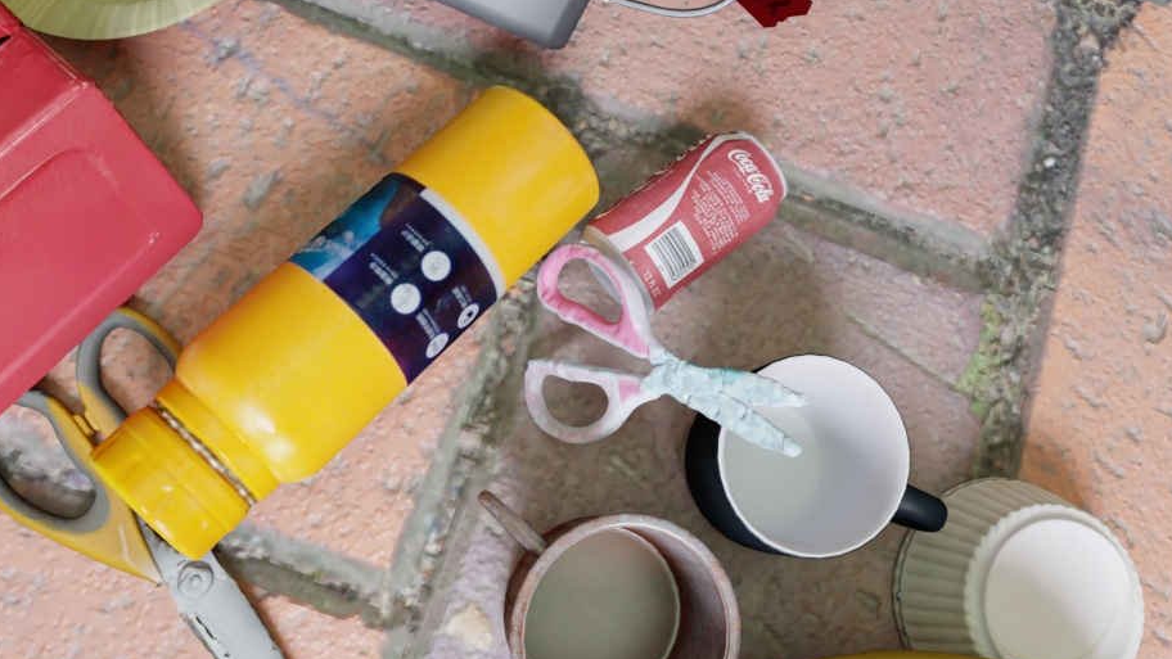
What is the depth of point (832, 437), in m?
0.497
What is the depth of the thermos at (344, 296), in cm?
51.9
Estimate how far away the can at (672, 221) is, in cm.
57.7
